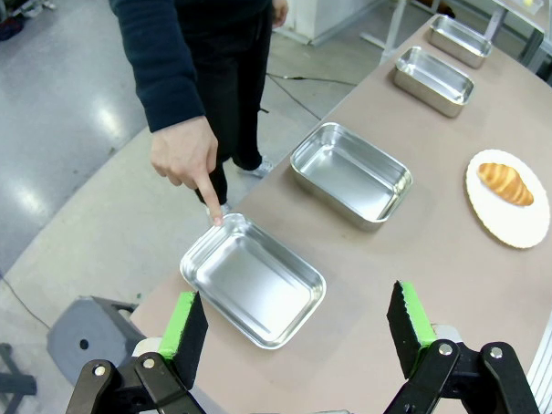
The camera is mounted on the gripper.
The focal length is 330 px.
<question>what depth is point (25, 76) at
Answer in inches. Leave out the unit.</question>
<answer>83.9</answer>
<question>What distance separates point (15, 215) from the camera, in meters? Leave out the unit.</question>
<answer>1.532</answer>
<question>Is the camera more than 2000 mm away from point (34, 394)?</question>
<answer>no</answer>
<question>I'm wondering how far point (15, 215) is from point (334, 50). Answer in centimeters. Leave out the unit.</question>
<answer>231.7</answer>
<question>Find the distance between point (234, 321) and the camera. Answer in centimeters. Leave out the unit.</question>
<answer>43.7</answer>
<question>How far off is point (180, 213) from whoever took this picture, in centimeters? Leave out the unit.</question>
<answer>154.8</answer>
